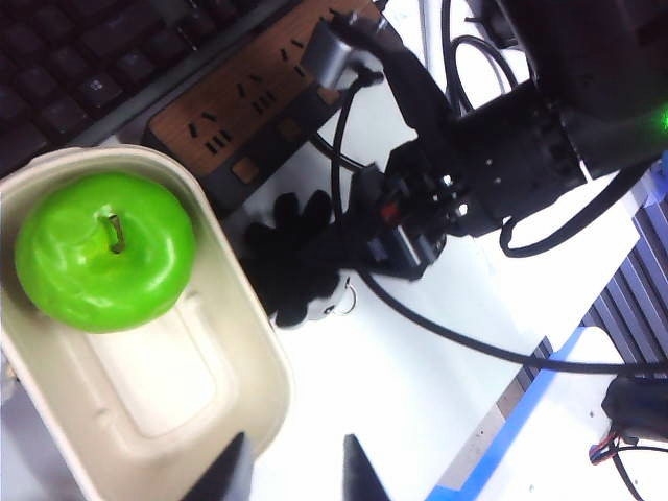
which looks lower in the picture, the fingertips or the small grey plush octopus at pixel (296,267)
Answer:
the fingertips
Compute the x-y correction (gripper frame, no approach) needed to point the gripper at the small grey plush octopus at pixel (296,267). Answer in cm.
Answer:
left by 2.1 centimeters, down by 6.9 centimeters
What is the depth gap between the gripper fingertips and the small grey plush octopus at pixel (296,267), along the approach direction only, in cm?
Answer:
18.3 centimeters
